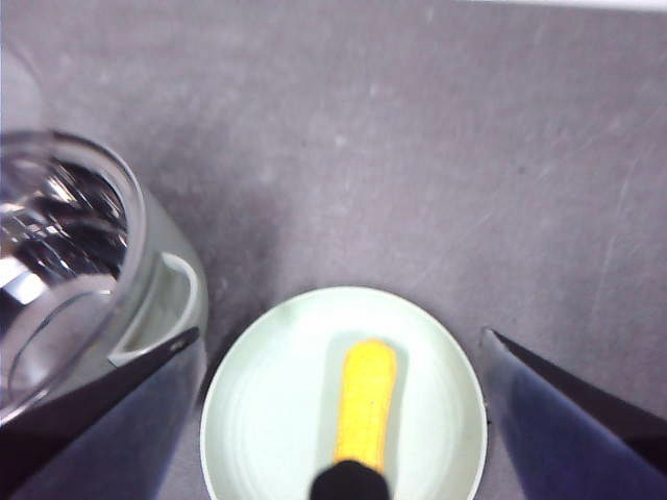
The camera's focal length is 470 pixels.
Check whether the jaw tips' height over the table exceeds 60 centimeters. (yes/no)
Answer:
No
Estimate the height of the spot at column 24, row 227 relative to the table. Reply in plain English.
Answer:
Its height is 7.4 centimeters.
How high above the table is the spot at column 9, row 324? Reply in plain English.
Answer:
It's 2.2 centimeters up.
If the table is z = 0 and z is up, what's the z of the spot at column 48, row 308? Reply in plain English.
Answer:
Its height is 1.7 centimeters.
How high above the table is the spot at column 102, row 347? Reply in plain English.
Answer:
Its height is 13.0 centimeters.
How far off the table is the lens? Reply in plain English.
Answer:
The camera is at 36.7 centimeters.
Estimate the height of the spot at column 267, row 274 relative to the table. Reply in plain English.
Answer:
Its height is 0.0 centimeters.
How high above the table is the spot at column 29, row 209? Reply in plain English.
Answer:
Its height is 8.7 centimeters.
